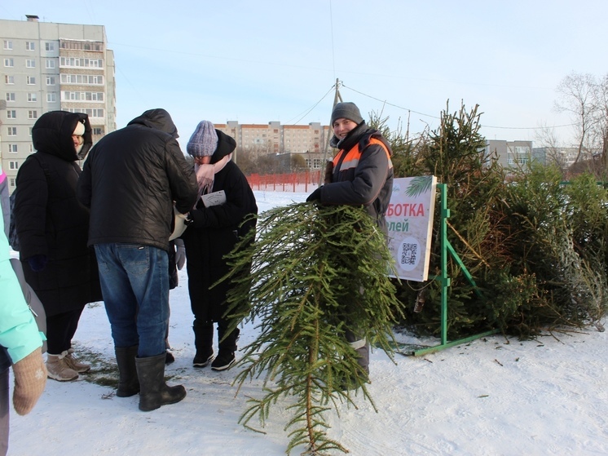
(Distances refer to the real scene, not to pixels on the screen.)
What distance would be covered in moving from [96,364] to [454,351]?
9.53 ft

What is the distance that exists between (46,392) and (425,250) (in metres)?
3.01

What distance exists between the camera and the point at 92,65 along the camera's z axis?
61.7m

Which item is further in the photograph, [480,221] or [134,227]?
[480,221]

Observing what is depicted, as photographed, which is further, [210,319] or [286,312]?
[210,319]

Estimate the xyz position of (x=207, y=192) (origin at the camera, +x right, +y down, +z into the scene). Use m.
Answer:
(-0.73, -0.26, 3.50)

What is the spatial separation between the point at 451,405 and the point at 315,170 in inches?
1427

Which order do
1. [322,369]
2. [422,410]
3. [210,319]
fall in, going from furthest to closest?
[210,319] > [422,410] > [322,369]

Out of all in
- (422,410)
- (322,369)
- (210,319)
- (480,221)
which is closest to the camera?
(322,369)

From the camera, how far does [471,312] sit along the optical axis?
4.21m

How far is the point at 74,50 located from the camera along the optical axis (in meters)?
61.2

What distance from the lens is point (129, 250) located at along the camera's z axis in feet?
9.01

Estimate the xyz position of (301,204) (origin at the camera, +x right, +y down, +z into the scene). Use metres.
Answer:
(-0.01, -0.15, 2.87)

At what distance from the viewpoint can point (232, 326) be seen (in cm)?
262

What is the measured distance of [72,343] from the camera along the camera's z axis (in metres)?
4.21

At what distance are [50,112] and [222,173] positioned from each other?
135 centimetres

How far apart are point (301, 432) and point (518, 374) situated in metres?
1.86

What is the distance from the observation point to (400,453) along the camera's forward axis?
2367 mm

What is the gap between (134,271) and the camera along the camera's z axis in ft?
9.10

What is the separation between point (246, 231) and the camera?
11.5 feet

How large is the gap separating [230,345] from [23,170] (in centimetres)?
193

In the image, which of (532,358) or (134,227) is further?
(532,358)

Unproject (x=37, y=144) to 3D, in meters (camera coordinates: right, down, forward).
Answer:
(-1.90, -0.59, 3.31)
